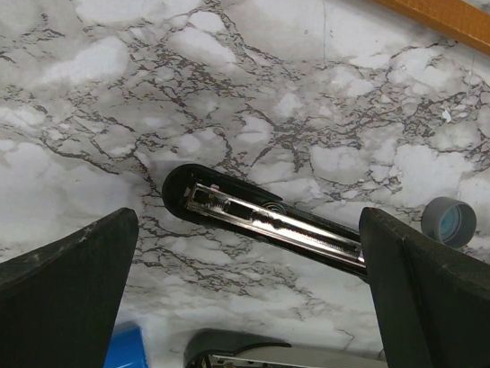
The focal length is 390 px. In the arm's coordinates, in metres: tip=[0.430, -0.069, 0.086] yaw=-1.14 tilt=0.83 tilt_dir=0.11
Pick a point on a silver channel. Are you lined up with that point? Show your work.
Silver channel: at (311, 241)
Spot straight below the gripper: (224, 197)
Offset right in the picture ≈ 0.047 m
Offset up in the picture ≈ -0.026 m
Picture right, in the arm's axes = (cos(yaw), sin(yaw)) = (cos(-1.14), sin(-1.14)) = (0.418, -0.909)
Picture up, in the arm's axes = (-sin(yaw), cos(yaw)) = (0.909, 0.418)
Move = offset right · picture right + offset up · picture up = 0.047 · (0.418, -0.909) + (-0.026) · (0.909, 0.418) = (-0.004, -0.054) m
Goal = tip + move = (0.430, -0.069) + (-0.004, -0.054) = (0.426, -0.123) m
Length of the move = √((-0.004)² + (-0.054)²) = 0.054 m
Lined up (within 0.02 m)? 0.054 ≥ 0.02, so no
